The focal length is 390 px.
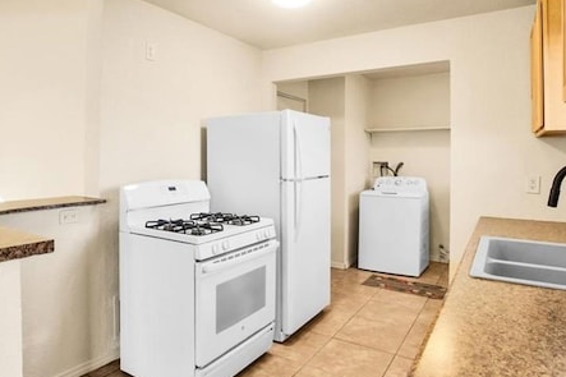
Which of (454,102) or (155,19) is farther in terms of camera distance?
(454,102)

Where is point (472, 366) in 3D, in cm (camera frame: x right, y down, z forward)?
(39, 36, 89)

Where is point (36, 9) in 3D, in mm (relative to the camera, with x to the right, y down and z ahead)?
(-1926, -1396, 2767)

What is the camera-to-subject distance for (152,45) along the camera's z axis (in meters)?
2.57

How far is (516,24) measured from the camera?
2.81 meters

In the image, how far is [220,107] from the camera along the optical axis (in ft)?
10.8

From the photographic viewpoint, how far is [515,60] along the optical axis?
2831 millimetres

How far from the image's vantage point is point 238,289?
7.44ft

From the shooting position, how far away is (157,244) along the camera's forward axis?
211cm

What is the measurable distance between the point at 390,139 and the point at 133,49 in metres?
3.60

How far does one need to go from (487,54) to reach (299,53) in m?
1.51

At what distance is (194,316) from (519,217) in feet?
7.64

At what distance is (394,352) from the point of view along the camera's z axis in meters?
2.69

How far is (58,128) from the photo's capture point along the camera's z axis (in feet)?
8.56

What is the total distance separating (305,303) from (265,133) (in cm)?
127

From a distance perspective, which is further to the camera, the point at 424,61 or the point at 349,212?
the point at 349,212

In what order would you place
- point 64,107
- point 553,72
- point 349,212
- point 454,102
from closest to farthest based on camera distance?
point 553,72 < point 64,107 < point 454,102 < point 349,212

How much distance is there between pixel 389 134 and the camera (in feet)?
16.9

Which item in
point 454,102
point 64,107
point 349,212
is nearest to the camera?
point 64,107

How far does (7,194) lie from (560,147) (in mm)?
4299

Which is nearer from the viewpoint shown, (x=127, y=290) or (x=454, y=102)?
(x=127, y=290)

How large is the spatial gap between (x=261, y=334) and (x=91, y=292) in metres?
1.08

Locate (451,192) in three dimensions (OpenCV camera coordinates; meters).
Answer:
(1.25, 0.02, 3.11)
